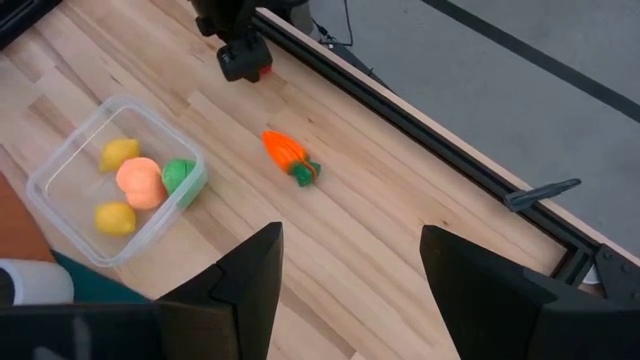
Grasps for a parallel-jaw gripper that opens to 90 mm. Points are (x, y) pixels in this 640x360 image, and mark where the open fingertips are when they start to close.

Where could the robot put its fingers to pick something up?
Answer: [[273, 173], [306, 144]]

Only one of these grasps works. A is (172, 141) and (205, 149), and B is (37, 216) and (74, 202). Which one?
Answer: B

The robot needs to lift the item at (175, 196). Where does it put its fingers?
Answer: [[151, 139], [153, 100]]

